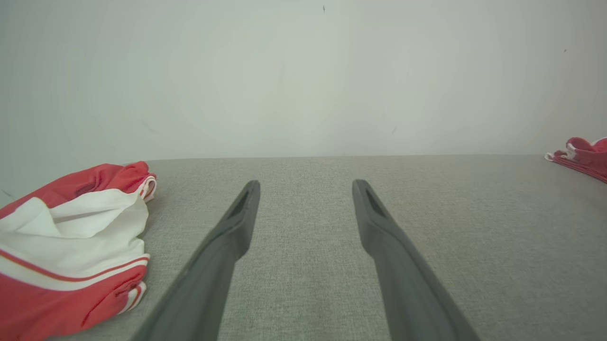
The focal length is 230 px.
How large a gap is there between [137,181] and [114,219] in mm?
60

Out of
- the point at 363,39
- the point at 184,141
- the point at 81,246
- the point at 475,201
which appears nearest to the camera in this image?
the point at 81,246

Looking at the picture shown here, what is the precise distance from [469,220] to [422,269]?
0.799 feet

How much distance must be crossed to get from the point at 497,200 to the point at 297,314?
28.8 centimetres

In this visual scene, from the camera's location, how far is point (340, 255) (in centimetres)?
21.3

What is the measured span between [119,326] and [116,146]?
52.1cm

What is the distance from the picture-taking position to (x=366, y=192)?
9.9 cm

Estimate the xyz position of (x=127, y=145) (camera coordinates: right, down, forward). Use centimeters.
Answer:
(-42.1, -4.6, 54.6)

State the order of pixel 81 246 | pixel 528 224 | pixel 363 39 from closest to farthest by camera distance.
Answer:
pixel 81 246, pixel 528 224, pixel 363 39

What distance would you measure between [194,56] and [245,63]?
0.105 m

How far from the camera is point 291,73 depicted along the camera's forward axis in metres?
0.497

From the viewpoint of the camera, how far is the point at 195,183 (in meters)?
0.329

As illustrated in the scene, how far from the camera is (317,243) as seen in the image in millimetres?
225

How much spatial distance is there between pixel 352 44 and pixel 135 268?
19.96 inches

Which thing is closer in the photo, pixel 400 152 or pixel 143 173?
pixel 143 173

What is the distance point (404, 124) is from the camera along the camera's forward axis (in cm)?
56.7

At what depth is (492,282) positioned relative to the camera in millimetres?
189

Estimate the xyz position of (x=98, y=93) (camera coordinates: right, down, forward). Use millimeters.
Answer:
(-448, -157, 489)

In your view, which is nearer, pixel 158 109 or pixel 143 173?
pixel 143 173

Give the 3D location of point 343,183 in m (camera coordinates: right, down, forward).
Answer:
(0.056, 0.027, 0.322)

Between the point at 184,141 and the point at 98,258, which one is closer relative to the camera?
the point at 98,258

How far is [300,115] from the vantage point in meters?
0.540

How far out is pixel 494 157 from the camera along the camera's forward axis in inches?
16.81
